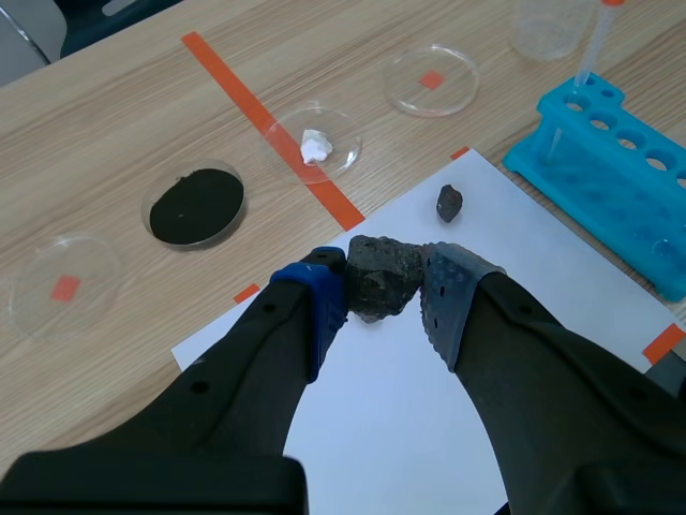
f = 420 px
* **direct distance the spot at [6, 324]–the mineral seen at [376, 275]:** 34 centimeters.
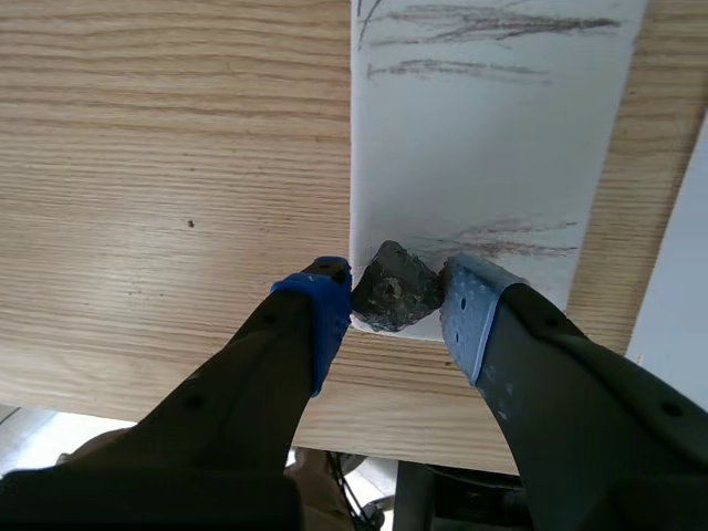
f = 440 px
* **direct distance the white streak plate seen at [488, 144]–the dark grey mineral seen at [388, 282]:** 5 centimeters.
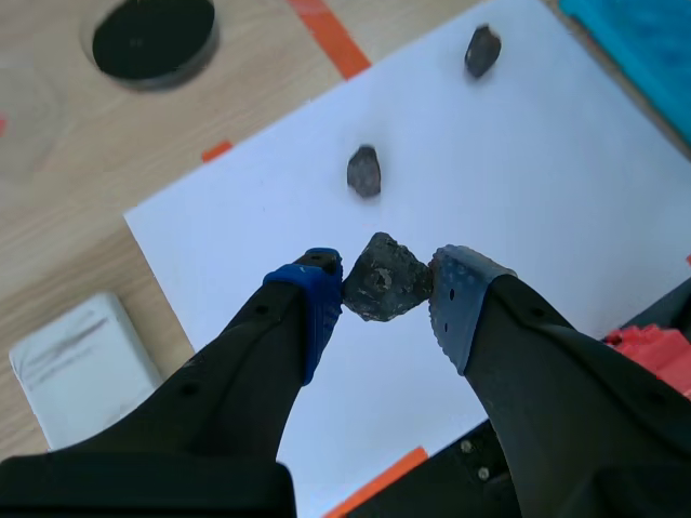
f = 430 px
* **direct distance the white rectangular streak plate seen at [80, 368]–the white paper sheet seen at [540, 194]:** 27 centimeters.
